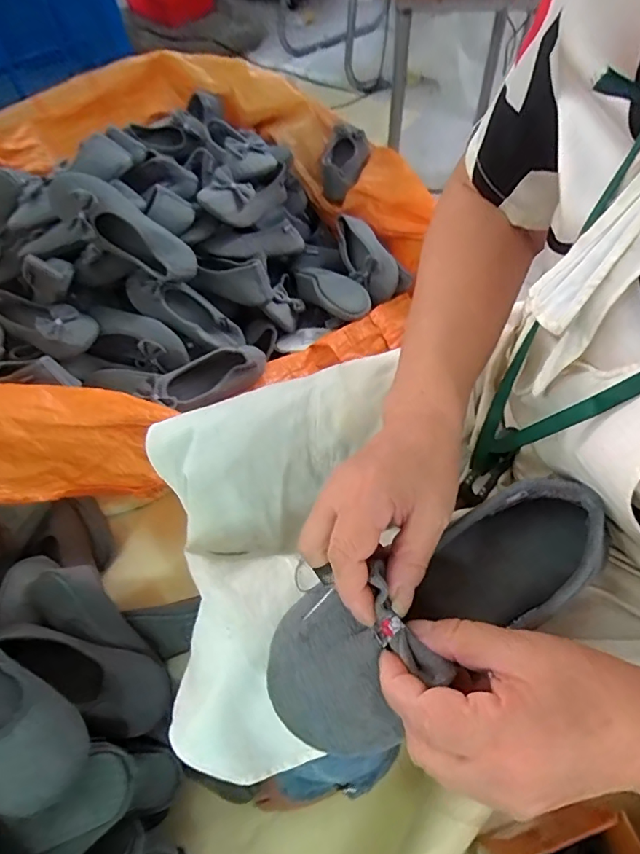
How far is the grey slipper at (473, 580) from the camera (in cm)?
29.0
